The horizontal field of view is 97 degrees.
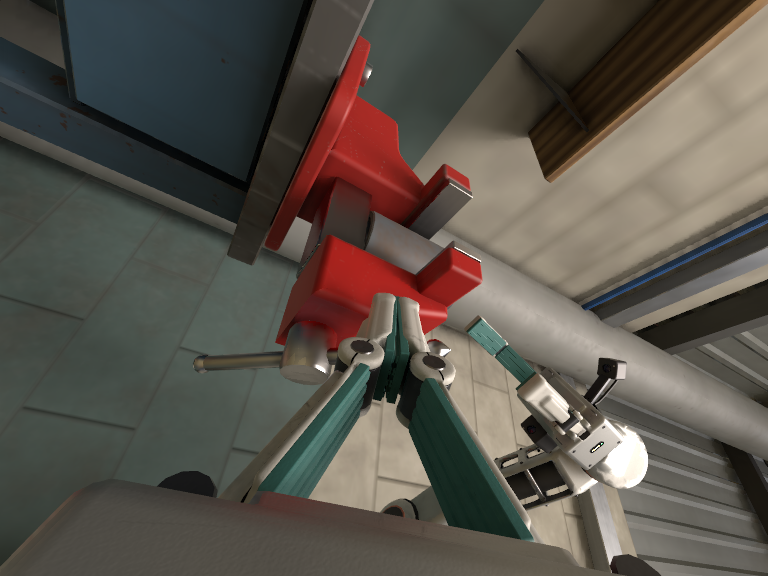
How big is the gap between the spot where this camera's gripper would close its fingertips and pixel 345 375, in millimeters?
67

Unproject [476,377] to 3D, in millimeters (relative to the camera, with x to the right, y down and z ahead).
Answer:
(372, 360, 1359)

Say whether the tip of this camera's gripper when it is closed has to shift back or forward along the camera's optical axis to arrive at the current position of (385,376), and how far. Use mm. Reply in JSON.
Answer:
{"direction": "back", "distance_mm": 40}

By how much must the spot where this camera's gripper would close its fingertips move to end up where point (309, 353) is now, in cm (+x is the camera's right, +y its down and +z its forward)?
(-4.5, 1.6, 1.6)

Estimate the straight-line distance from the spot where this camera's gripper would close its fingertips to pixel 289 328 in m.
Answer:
0.077

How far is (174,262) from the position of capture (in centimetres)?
95.3

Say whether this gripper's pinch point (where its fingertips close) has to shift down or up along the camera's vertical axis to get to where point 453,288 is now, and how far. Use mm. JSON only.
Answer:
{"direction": "up", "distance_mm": 20}

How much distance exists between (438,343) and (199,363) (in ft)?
0.496

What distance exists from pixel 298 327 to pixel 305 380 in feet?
0.102

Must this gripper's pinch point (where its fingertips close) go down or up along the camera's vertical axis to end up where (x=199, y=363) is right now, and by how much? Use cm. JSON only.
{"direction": "down", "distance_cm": 2.8}

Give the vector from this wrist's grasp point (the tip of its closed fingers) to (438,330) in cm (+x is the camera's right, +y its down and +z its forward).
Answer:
(21.9, 15.3, 120.9)

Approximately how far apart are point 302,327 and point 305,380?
0.031 metres

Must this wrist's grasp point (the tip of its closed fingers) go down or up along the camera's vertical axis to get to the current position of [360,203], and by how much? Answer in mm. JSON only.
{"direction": "up", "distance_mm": 87}

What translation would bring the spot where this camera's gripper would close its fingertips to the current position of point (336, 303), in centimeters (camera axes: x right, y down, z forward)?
(-3.0, -1.2, 1.8)

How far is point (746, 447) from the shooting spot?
6.988 ft

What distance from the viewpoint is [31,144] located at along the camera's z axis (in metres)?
0.816

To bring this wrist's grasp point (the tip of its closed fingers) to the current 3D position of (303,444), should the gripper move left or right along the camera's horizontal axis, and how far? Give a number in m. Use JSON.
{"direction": "left", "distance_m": 0.023}

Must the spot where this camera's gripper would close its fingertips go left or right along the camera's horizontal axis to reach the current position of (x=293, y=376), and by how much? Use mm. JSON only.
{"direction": "left", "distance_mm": 56}

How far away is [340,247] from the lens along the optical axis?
208mm

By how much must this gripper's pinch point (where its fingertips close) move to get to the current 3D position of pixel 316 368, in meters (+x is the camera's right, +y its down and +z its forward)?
(-0.041, 0.024, 0.014)
